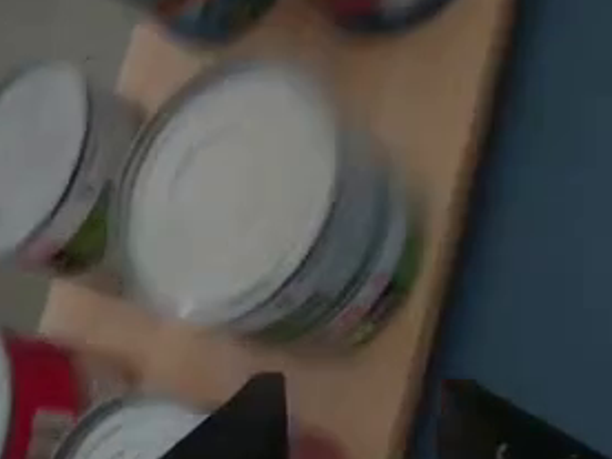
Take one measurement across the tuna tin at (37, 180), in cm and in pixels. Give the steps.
Physical span ≈ 7.7 cm
Edges: (16, 263), (68, 66)
Span in the image = √((68 - 16)² + (263 - 66)²) = 204 px
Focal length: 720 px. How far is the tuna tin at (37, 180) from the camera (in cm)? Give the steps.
Depth = focal length × physical span / span in the image = 720 × 7.7 / 204 = 27.2 cm
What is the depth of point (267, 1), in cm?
30.7
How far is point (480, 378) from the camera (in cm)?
26.6
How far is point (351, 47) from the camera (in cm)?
28.2
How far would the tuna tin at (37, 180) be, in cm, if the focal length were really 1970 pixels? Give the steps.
Depth = focal length × physical span / span in the image = 1970 × 7.7 / 204 = 74.4 cm
